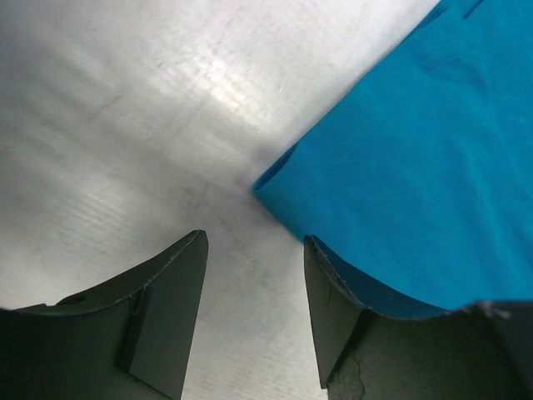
the teal cloth at (x=411, y=179) less than 160mm from the end effector fingertips
Return a boolean.
true

